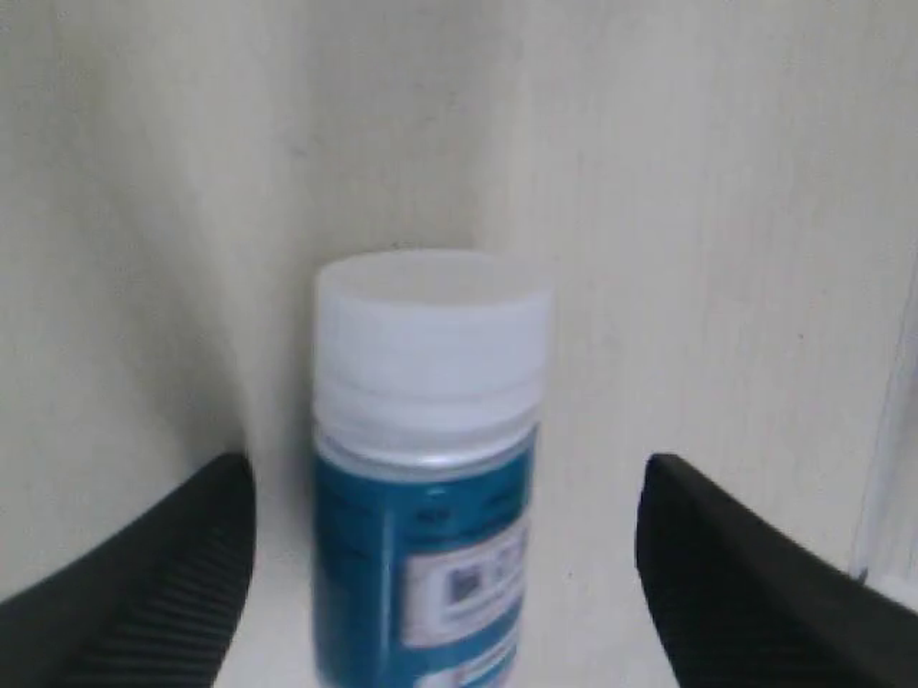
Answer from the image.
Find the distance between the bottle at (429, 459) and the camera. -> Approx. 4 in.
